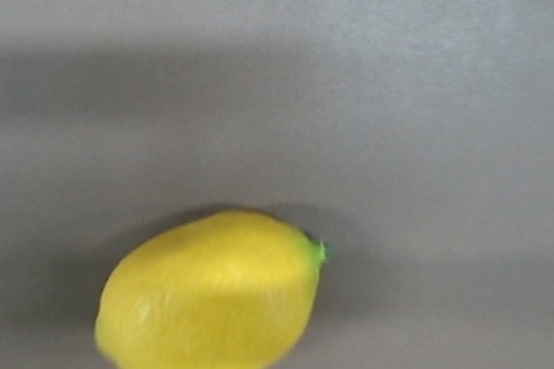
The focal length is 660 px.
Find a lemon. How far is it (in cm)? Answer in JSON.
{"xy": [209, 302], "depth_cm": 23.5}
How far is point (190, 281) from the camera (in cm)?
23.7
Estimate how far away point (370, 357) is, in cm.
28.7
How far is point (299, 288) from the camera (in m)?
0.24
